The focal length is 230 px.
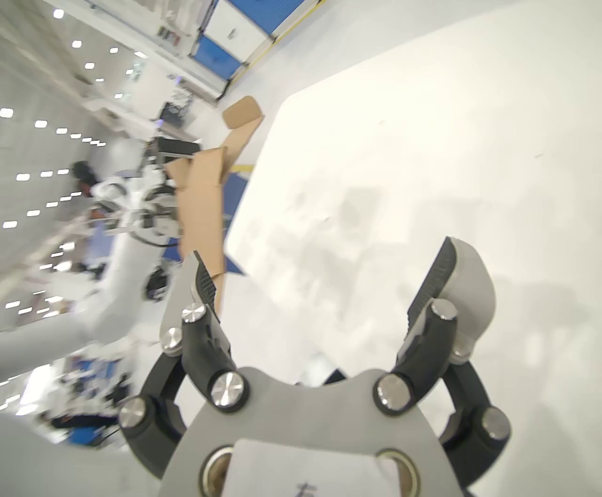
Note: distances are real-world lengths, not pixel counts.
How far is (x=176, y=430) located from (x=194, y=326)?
3.1 centimetres

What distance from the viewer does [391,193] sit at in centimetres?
35.9

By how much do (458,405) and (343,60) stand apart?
8.575 feet

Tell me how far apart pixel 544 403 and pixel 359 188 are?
13.75 inches

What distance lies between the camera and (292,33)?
135.85 inches

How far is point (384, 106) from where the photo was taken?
1.401 ft

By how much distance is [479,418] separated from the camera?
60 mm

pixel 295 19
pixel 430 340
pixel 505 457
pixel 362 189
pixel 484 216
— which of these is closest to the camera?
pixel 430 340

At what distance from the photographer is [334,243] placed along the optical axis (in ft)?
1.363

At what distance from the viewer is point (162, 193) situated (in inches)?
12.65

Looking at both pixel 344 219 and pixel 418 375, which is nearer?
pixel 418 375

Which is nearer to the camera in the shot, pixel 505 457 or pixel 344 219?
pixel 505 457

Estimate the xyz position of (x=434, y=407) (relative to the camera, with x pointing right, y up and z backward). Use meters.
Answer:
(0.133, -0.185, -0.234)

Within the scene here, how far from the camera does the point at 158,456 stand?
5.2 cm

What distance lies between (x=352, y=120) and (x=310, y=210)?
213 mm

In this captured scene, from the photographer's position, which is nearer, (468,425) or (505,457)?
(468,425)

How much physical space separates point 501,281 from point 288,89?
3.221 meters

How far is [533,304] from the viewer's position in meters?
0.204

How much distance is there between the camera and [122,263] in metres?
0.484

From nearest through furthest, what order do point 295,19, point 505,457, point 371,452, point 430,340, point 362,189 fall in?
1. point 371,452
2. point 430,340
3. point 505,457
4. point 362,189
5. point 295,19

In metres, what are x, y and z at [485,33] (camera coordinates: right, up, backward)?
(0.261, 0.305, -0.314)

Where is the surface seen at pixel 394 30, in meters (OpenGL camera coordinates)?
(0.634, 1.563, -1.641)
